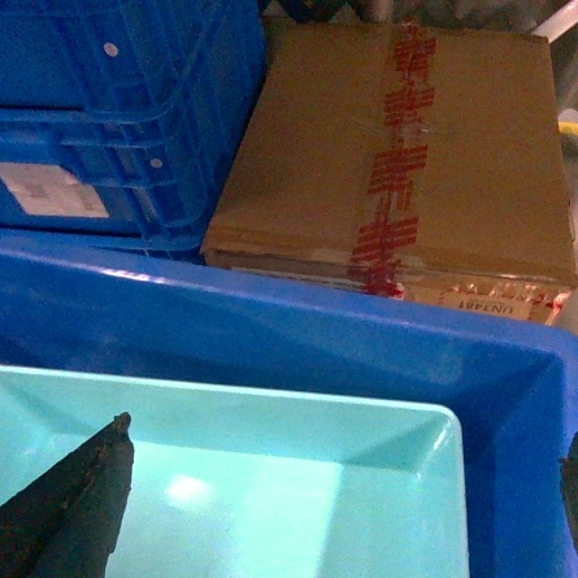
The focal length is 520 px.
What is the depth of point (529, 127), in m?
0.637
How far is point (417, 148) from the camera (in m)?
0.621
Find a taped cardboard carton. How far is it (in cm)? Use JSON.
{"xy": [411, 143], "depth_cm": 62.6}
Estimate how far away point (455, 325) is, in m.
0.280
